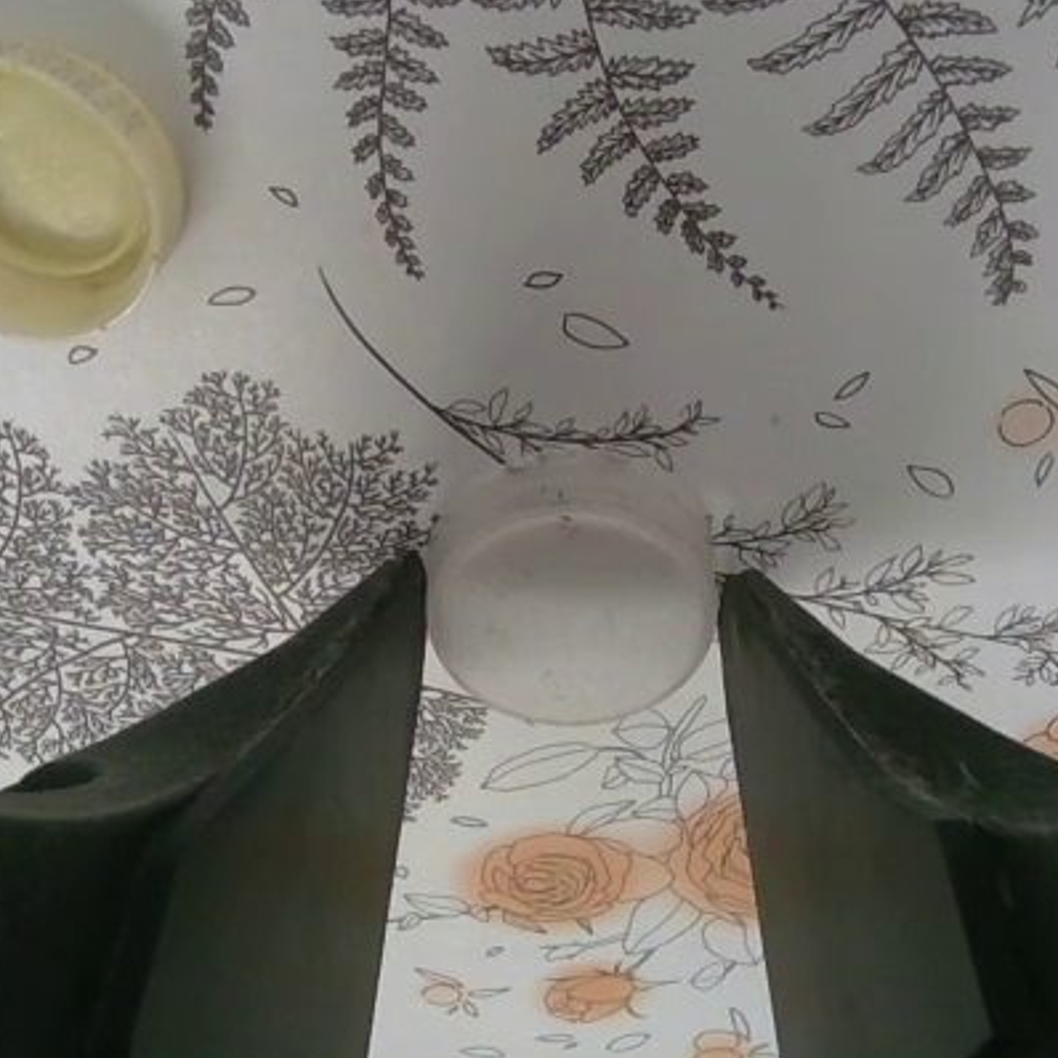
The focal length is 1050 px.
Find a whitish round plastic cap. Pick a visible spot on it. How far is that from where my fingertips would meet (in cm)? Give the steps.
Where the fingertips would meet: at (569, 585), depth ≈ 14.9 cm
Whitish round plastic cap: at (572, 583), depth ≈ 13.8 cm
Ahead = object depth - fingertip depth = 13.8 - 14.9 = -1.1 cm
Right of the fingertips ≈ 0.1 cm
Down from the fingertips ≈ -0.2 cm
Straight-line distance = sqrt(ahead^2 + right^2 + down^2) = sqrt((-1.1)^2 + 0.1^2 + (-0.2)^2) = 1.1 cm
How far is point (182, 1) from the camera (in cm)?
10.7
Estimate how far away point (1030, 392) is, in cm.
13.5
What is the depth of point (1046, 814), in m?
0.063
